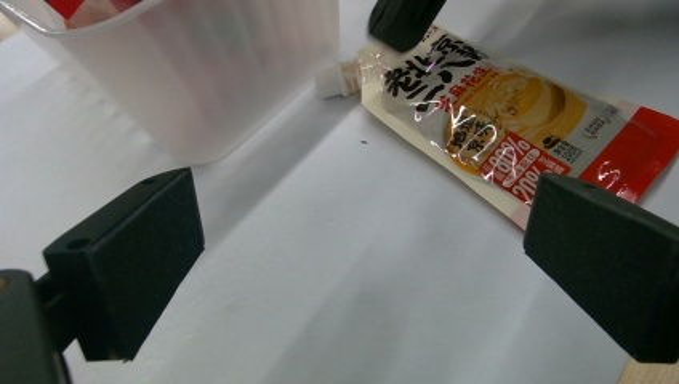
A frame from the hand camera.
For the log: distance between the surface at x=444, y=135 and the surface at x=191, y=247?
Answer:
0.131 meters
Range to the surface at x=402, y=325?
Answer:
0.141 meters
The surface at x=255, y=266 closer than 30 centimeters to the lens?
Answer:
yes
